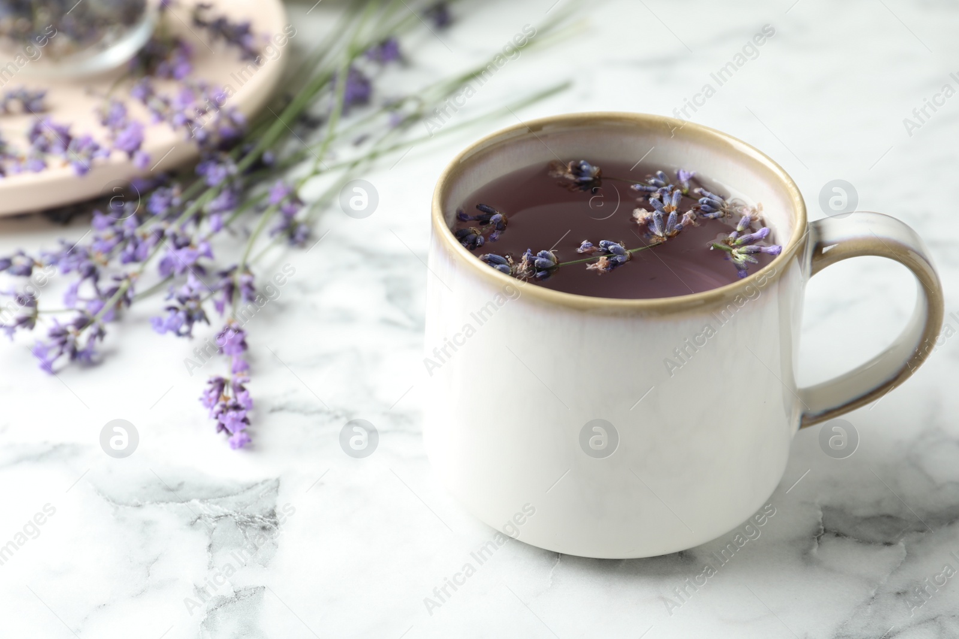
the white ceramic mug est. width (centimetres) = 12.4
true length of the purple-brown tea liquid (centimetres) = 7.7
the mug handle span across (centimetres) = 3.3
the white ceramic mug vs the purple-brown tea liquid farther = purple-brown tea liquid
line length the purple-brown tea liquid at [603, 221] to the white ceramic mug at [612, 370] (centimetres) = 6.2
